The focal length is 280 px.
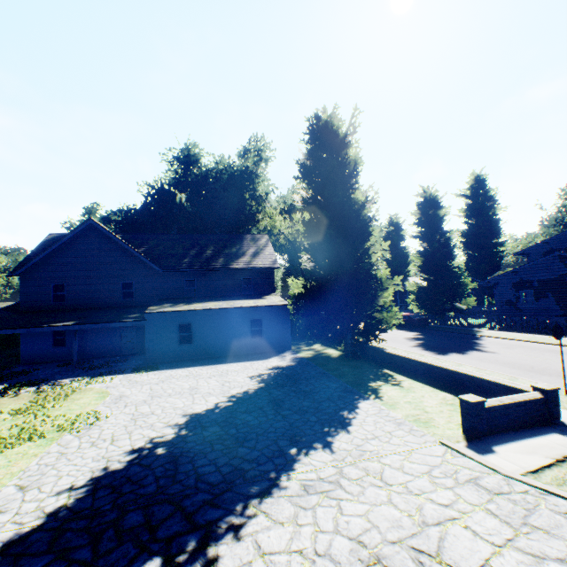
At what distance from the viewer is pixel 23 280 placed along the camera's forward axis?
22156mm

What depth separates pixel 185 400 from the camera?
36.8ft

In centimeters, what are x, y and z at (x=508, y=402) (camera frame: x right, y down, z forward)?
(589, 311, 741)

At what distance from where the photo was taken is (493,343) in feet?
64.6

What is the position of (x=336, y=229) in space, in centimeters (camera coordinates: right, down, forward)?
(317, -322, 1705)

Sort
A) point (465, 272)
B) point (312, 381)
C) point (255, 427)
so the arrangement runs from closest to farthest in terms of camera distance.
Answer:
point (255, 427) < point (312, 381) < point (465, 272)

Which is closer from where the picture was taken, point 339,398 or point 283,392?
point 339,398

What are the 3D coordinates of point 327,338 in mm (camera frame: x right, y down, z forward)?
(2639, 3333, 17062)

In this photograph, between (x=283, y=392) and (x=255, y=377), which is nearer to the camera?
(x=283, y=392)

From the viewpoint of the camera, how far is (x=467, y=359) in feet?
51.0

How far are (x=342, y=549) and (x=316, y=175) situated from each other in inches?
655

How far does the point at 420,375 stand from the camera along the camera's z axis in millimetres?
12594

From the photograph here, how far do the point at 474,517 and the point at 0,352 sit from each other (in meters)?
40.9

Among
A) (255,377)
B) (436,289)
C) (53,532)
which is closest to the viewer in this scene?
(53,532)

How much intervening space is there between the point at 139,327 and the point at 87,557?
2159 centimetres

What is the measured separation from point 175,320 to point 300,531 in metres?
17.2

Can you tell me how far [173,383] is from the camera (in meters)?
13.9

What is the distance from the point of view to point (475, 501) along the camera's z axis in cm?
495

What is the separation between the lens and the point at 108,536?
183 inches

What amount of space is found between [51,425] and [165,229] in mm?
32451

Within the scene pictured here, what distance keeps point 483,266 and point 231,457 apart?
56943mm

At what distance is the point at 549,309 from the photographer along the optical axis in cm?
2528

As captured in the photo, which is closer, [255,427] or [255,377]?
[255,427]
